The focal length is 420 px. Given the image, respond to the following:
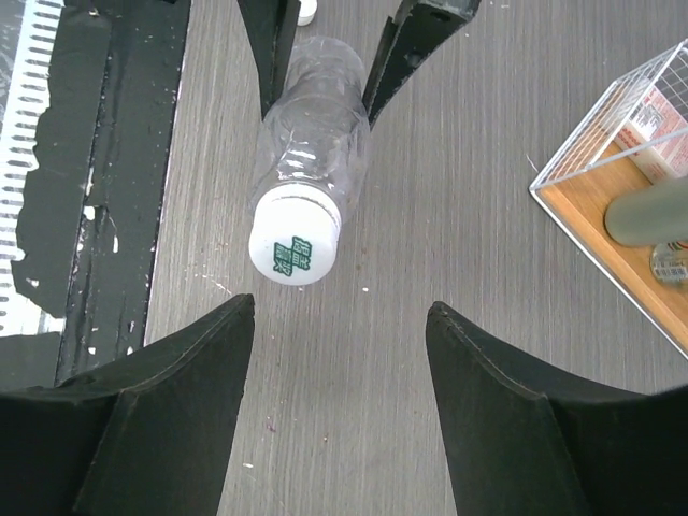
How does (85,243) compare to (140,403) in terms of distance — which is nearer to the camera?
(140,403)

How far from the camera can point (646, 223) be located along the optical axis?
0.42m

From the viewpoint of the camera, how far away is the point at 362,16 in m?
0.43

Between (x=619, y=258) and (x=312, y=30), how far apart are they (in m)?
0.41

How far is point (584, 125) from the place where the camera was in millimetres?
483

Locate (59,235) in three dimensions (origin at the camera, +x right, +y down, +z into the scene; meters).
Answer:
(-0.234, -0.018, 0.340)

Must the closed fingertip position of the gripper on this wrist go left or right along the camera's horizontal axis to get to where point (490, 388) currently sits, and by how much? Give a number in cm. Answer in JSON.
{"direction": "right", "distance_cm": 3.1}

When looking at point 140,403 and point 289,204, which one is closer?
point 140,403

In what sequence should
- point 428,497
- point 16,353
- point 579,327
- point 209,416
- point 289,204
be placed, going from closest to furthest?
1. point 209,416
2. point 289,204
3. point 16,353
4. point 428,497
5. point 579,327

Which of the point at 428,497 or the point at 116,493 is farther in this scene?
the point at 428,497

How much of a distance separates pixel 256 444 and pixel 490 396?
1.082 ft

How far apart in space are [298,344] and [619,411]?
351 mm

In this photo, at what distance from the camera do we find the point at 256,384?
369mm

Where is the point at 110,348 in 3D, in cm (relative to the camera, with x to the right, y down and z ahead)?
(-19.3, 7.5, 34.3)

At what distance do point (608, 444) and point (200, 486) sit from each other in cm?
8.8

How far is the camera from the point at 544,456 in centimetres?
6.0

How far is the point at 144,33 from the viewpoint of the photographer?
37.5 cm

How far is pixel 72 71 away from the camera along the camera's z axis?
1.166 feet

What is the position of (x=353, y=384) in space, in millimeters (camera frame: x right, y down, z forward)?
(7, 118, 390)

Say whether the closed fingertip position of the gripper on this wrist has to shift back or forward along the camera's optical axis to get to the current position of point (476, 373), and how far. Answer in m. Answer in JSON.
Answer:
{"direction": "back", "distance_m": 0.058}

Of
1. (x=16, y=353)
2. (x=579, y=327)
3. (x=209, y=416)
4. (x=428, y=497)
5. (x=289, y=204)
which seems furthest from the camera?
(x=579, y=327)

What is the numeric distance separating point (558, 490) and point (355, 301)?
0.34 metres

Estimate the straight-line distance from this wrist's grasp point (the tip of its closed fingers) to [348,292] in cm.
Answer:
24.9

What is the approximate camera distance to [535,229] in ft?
1.50

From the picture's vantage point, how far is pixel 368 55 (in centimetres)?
42.9

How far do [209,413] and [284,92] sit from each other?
0.17m

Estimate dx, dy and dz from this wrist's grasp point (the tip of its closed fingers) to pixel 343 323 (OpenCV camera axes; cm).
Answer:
(0.1, 4.3, 24.5)
